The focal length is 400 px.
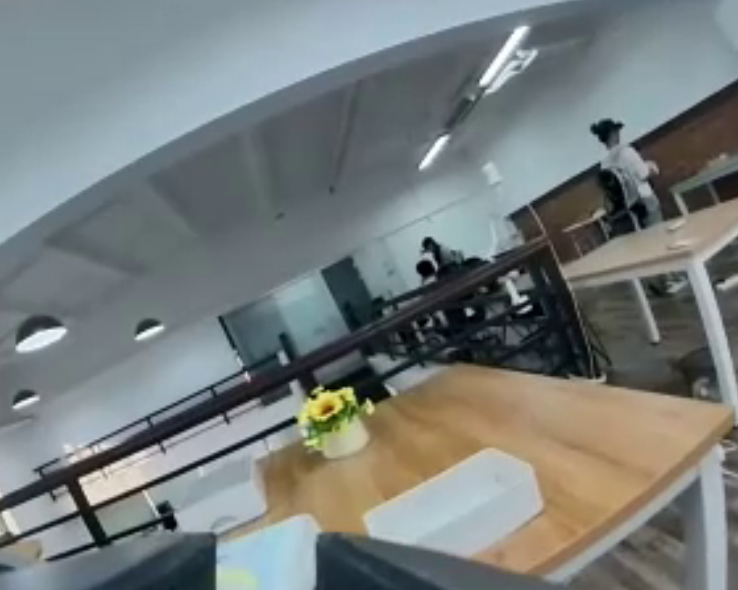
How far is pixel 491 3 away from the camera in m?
2.015

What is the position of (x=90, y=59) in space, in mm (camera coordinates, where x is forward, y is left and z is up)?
(1539, 1312, 1250)

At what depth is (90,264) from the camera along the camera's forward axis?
450.8 centimetres

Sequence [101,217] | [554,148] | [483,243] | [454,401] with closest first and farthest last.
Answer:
[454,401] → [101,217] → [554,148] → [483,243]

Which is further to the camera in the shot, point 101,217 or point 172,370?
point 172,370

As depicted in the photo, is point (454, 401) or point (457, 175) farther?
point (457, 175)

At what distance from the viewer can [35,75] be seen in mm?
1459

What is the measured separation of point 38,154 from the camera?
1454 millimetres

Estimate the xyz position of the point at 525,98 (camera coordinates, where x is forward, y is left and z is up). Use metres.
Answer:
(5.429, -2.275, 2.740)

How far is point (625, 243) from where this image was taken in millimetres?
2195

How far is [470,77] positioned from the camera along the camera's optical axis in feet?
16.783

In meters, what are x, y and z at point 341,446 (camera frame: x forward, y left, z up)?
(0.955, 0.059, -0.380)

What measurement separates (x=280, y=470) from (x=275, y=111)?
1660 mm

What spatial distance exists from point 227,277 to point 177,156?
480.6 centimetres

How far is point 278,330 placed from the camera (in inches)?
251.08

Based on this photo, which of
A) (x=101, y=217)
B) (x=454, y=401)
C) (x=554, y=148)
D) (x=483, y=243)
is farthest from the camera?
(x=483, y=243)

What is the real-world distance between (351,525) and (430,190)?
7.196 m

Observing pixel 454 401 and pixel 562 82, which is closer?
pixel 454 401

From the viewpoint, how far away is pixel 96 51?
1547mm

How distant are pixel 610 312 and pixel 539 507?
378.1 cm

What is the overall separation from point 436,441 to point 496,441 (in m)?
0.153

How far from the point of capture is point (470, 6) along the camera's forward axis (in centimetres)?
198.6

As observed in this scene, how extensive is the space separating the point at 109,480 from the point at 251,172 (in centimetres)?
528.0
